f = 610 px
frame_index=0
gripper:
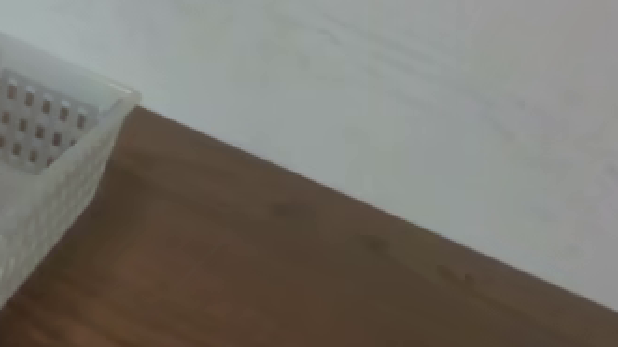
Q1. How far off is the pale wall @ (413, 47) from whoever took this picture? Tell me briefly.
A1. From the lens, the pale wall @ (413, 47) is about 58.6cm away.

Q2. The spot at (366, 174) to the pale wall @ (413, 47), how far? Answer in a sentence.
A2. The estimated distance from the pale wall @ (413, 47) to the spot at (366, 174) is 13.3cm.

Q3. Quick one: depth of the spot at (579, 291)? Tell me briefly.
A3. The spot at (579, 291) appears at a camera distance of 67.2cm.

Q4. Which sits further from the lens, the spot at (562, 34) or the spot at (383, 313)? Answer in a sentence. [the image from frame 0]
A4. Seen from the camera, of the spot at (383, 313) and the spot at (562, 34) the further one is the spot at (562, 34).

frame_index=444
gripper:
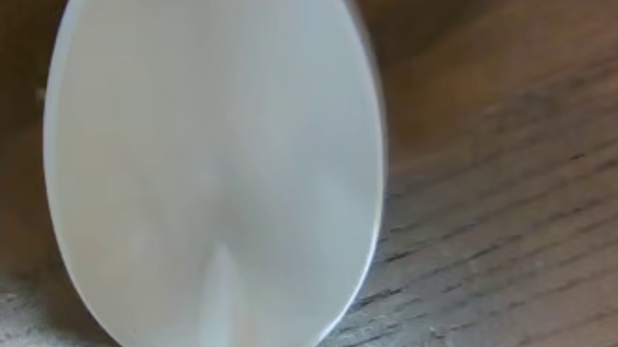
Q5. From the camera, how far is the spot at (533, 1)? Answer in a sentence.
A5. The distance from the camera to the spot at (533, 1) is 7.5cm.

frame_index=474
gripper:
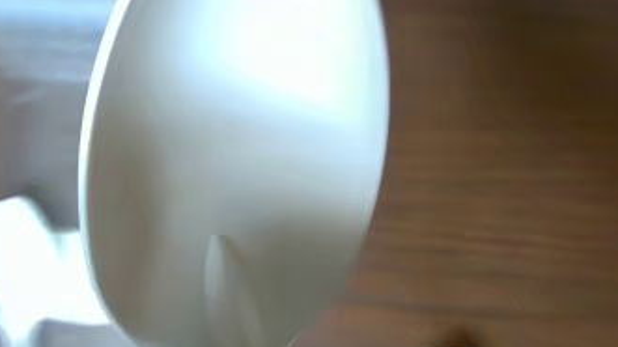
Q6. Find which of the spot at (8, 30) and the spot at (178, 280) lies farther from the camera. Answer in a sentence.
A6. Depth comparison of the spot at (8, 30) and the spot at (178, 280): the farther is the spot at (8, 30).

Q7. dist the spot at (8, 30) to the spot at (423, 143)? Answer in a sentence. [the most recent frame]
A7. As the crow flies, the spot at (8, 30) to the spot at (423, 143) is 22.6cm.

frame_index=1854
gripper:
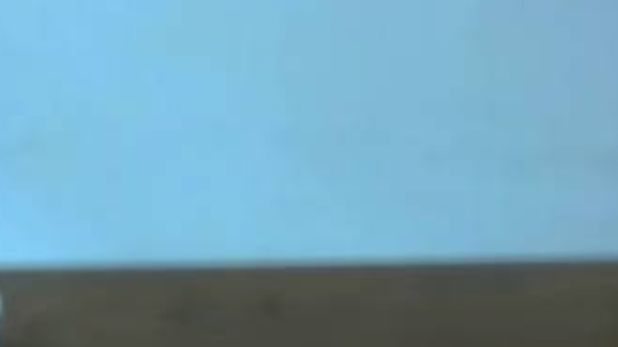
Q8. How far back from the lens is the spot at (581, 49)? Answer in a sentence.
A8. The camera sees the spot at (581, 49) at a depth of 66.0cm.

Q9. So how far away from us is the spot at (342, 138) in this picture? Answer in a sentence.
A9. The image puts the spot at (342, 138) at a depth of 64.4cm.

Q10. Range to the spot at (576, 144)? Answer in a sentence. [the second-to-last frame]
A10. The z-distance from the camera to the spot at (576, 144) is 29.8cm.

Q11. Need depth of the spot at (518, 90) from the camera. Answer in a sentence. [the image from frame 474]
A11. Looking through the camera, the spot at (518, 90) is about 30.2cm away.

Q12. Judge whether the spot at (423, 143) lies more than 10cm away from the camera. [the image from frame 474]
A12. yes

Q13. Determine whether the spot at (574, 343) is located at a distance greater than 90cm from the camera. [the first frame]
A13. no

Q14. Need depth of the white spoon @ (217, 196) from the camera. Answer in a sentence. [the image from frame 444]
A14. The camera sees the white spoon @ (217, 196) at a depth of 7.5cm.

